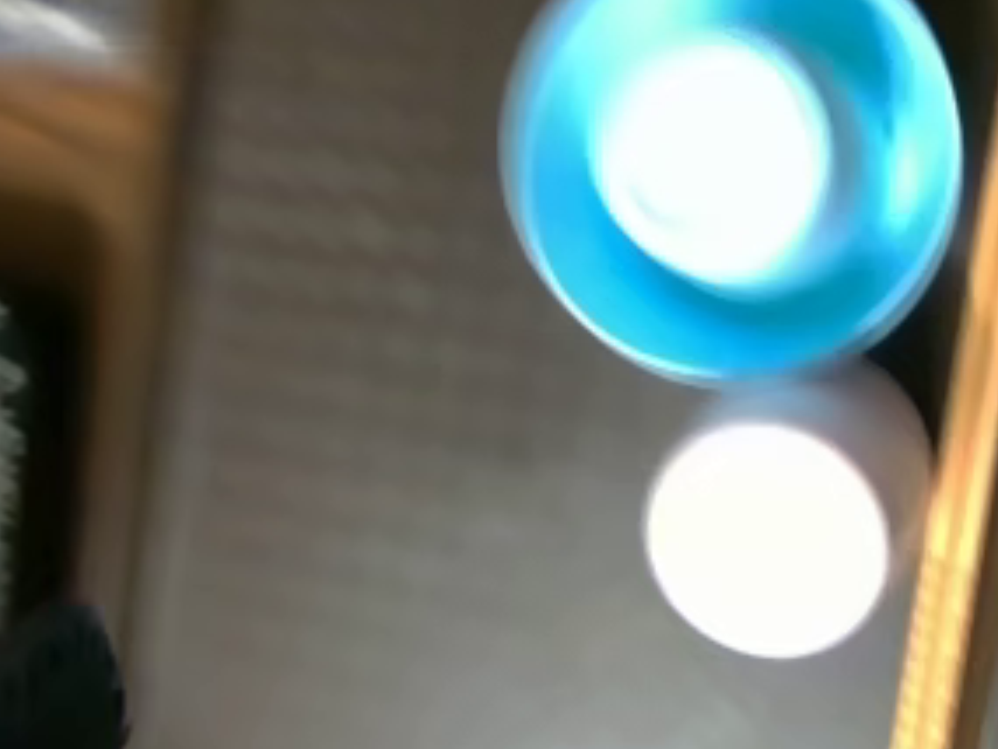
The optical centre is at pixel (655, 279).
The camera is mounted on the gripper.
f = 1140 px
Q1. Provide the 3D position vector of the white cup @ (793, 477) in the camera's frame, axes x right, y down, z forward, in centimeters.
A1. (3.1, 4.5, 25.6)

